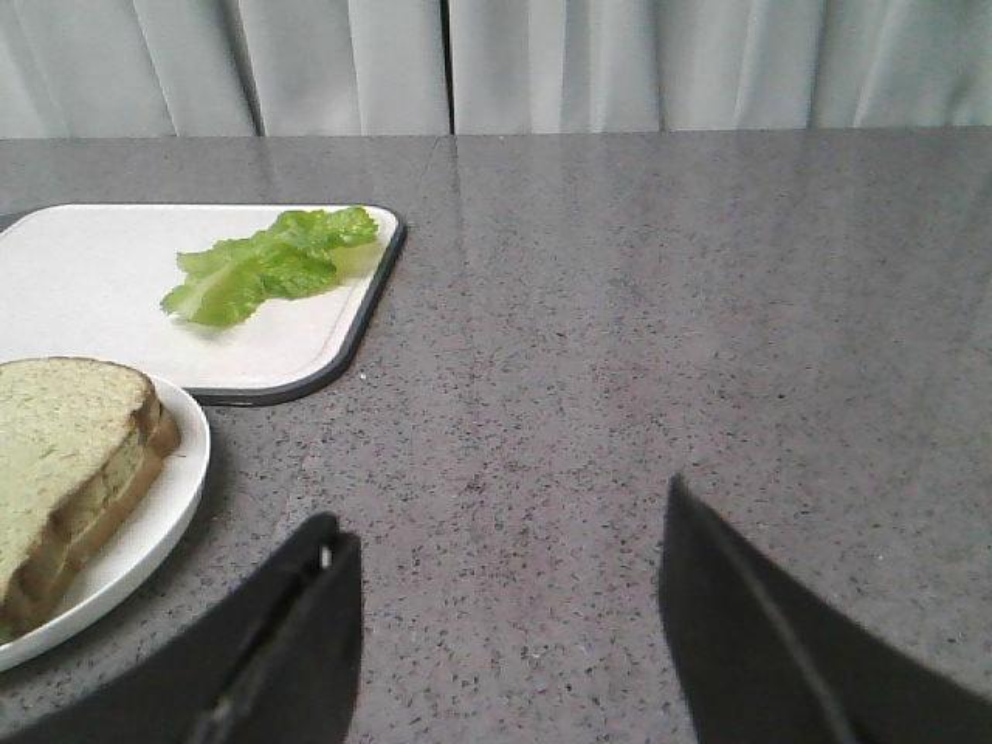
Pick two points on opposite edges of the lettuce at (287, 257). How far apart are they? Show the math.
Actual span ≈ 14.4 cm
Edges: (162, 303), (376, 225)
Apparent span = √((376 - 162)² + (303 - 225)²) = 228 px
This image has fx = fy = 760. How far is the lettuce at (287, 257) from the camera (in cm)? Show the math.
Depth = focal length × actual span / apparent span = 760 × 14.4 / 228 = 48.0 cm
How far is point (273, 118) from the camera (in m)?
0.75
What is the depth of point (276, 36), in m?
0.71
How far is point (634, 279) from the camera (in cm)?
49.6
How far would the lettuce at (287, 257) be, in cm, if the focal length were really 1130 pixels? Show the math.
Depth = focal length × actual span / apparent span = 1130 × 14.4 / 228 = 71.4 cm
